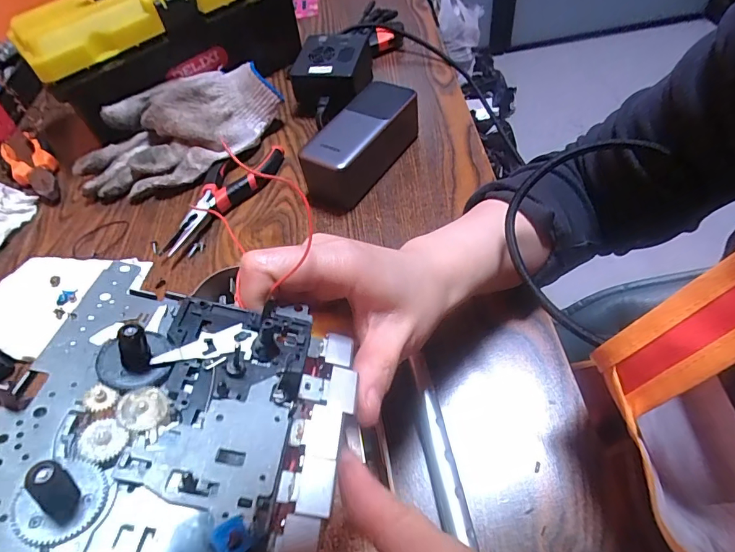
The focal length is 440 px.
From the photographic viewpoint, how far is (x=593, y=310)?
1.758ft

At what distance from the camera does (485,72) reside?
1.580 meters

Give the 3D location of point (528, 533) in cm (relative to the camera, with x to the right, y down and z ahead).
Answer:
(8.9, 14.1, 24.1)

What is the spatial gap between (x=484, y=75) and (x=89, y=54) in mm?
1438

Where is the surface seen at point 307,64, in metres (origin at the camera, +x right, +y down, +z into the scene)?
(-0.065, -0.228, 0.474)

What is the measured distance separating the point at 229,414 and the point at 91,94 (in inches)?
17.26

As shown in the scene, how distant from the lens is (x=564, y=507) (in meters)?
0.245

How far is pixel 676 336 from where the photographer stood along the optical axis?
0.615 feet

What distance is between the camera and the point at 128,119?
0.462 metres

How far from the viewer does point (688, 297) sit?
185 millimetres

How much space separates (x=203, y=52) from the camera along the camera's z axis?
495mm

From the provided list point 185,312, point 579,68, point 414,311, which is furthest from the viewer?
point 579,68

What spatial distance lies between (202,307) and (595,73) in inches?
72.19

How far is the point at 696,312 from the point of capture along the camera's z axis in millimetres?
183

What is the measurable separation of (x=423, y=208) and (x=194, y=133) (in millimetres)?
245

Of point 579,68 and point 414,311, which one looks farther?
point 579,68

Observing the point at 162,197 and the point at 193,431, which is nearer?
the point at 193,431

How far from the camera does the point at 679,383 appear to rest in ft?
0.619

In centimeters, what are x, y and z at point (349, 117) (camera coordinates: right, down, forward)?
(-1.6, -14.7, 40.9)

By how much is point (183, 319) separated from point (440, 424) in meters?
0.173

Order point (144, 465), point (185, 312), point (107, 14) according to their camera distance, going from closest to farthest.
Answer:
point (144, 465)
point (185, 312)
point (107, 14)

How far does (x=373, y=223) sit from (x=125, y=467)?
304 millimetres
